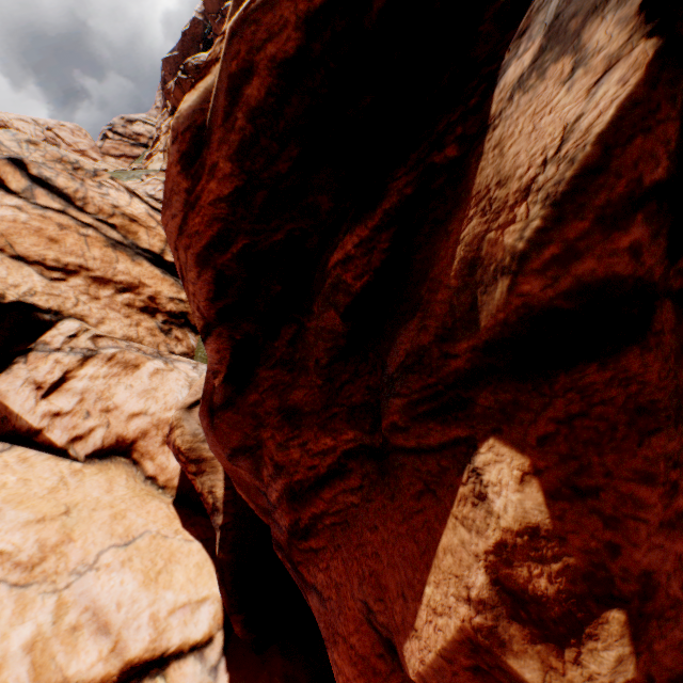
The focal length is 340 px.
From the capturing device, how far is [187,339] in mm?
19172

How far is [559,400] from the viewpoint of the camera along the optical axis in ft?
6.80

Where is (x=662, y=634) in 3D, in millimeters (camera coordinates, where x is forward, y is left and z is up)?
(1743, -1637, -1495)

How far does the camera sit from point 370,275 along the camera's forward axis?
11.2ft

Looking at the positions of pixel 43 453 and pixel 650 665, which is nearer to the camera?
pixel 650 665

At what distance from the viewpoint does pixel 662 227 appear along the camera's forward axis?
1767 millimetres

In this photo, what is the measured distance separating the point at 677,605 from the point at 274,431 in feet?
13.4

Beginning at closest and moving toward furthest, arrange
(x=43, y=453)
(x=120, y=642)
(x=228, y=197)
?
1. (x=228, y=197)
2. (x=120, y=642)
3. (x=43, y=453)

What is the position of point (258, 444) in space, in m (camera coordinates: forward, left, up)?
(5.44, 1.32, -1.64)

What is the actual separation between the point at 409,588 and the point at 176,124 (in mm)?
5287

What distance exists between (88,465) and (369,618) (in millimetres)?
11759

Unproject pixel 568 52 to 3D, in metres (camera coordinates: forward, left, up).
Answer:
(1.97, -1.31, 1.66)

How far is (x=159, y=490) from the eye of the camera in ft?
36.0

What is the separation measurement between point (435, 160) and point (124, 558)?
10.7 meters

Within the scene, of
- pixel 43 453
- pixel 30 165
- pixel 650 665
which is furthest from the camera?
pixel 30 165

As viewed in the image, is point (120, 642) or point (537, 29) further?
point (120, 642)

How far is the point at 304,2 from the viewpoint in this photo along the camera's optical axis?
2887 mm

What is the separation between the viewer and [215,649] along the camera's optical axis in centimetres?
727

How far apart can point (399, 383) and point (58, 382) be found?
14.5 meters

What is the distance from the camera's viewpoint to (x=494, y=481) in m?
2.27

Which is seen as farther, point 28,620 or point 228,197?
point 28,620

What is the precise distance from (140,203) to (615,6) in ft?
87.8

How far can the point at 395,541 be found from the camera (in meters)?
3.10
